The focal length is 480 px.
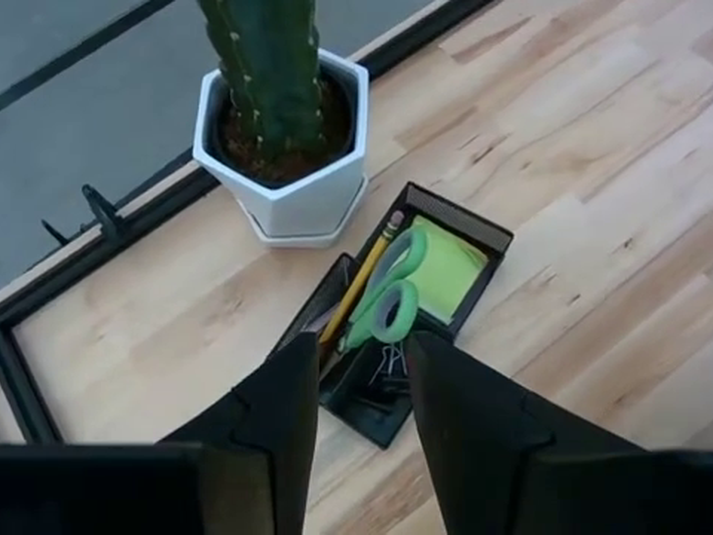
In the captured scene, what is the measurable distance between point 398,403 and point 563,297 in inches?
7.03

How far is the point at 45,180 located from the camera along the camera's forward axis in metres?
1.542

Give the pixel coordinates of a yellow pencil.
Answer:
(361, 280)

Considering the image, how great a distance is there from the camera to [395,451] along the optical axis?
0.405 meters

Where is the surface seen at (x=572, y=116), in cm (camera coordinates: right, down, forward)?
(22.3, -15.7, 51.5)

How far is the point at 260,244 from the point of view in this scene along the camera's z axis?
0.474 metres

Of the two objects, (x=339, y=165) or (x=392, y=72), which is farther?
(x=392, y=72)

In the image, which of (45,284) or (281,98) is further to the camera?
(45,284)

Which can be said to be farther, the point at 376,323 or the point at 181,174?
the point at 181,174

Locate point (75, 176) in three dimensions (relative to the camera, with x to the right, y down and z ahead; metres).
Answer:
(-0.943, -0.306, 1.541)

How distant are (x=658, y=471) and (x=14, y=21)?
8.028ft

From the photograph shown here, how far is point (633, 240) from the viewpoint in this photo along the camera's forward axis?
1.524ft

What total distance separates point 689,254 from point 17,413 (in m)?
0.624

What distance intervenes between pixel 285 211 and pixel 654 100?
413 mm

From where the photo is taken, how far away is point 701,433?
1.323ft

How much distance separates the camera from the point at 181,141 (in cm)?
156.4

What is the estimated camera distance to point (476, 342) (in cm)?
43.5

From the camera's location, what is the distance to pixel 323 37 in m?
1.633
